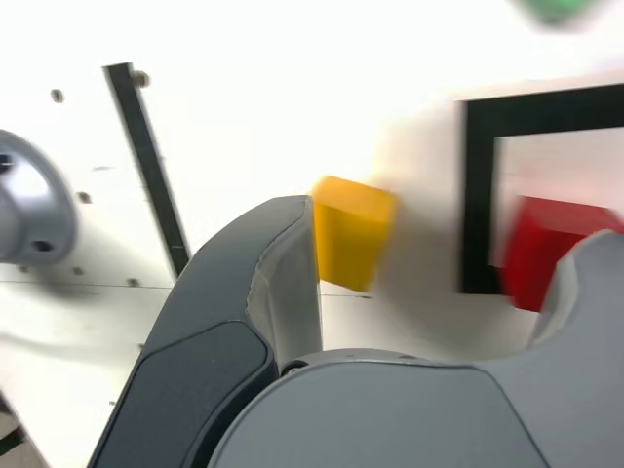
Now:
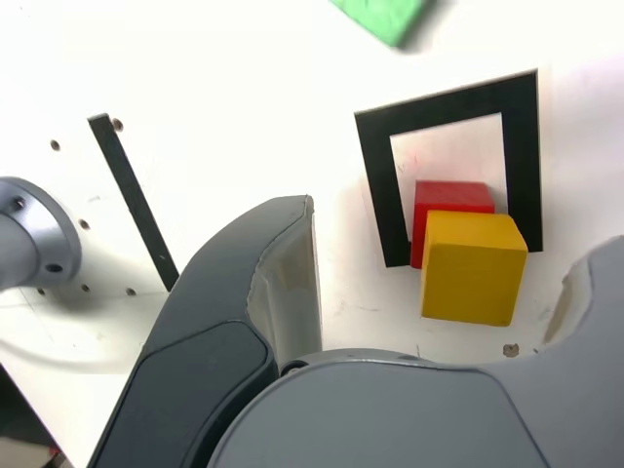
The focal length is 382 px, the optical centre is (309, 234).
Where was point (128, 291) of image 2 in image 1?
[130, 281]
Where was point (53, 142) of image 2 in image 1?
[54, 92]
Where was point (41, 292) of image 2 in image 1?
[24, 269]
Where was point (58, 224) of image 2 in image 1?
[53, 194]
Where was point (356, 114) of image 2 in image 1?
[465, 103]
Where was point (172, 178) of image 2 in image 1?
[204, 155]
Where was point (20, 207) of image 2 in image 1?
[6, 168]
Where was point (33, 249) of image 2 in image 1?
[18, 220]
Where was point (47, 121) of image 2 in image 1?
[49, 63]
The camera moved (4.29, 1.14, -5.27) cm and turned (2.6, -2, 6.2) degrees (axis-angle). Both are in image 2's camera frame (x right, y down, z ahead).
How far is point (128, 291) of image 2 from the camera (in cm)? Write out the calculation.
Match in image 1: (130, 281)
Lens distortion: small
Corrected for the turn = (130, 281) rotated by (-2.6, 2, -6.2) degrees = (152, 316)
Disparity in y = 316 - 291 = 25 px
Pixels from centre = 316 - 234 = 82 px
Depth = (focal length * move down - pixels from centre * move ahead) / disparity = (382 * 1.14 - 82 * (-5.27)) / 25 = (435.48 - (-432.14)) / 25 = 867.62 / 25 = 34.7 cm
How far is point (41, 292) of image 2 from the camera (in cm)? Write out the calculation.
Match in image 1: (24, 269)
Lens distortion: small
Corrected for the turn = (24, 269) rotated by (-2.6, 2, -6.2) degrees = (49, 315)
Disparity in y = 315 - 292 = 23 px
Pixels from centre = 315 - 234 = 81 px
Depth = (focal length * move down - pixels from centre * move ahead) / disparity = (382 * 1.14 - 81 * (-5.27)) / 23 = (435.48 - (-426.87)) / 23 = 862.35 / 23 = 37.5 cm
